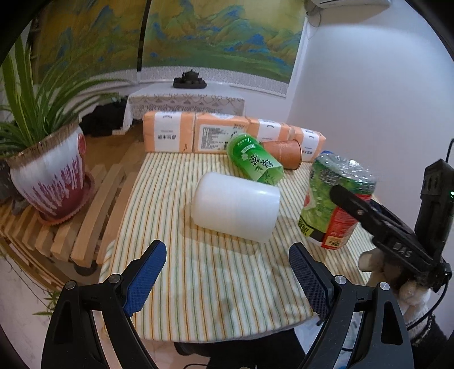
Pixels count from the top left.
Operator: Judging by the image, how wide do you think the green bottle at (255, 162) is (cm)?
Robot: ~6.0 centimeters.
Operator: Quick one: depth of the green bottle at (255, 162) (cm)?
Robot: ~29.3 centimeters.
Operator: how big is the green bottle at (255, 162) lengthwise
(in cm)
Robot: ~12.7 centimeters.
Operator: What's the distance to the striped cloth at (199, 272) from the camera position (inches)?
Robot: ~7.3 inches.
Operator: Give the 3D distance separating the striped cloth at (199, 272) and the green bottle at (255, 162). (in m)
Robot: ~0.198 meters.
